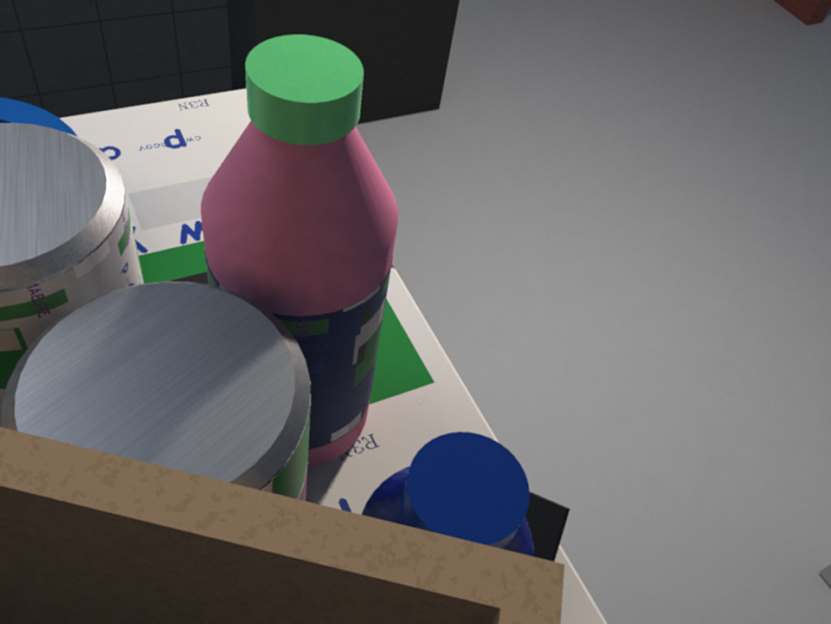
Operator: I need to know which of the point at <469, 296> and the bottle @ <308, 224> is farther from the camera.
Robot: The point at <469, 296>.
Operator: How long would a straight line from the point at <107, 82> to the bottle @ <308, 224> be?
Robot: About 44.3 cm.
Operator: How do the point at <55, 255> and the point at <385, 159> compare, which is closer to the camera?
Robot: The point at <55, 255>.
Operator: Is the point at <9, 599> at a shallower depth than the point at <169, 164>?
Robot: Yes.
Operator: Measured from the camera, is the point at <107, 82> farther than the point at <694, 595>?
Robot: No.
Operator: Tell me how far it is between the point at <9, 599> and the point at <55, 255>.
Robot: About 8.6 cm.
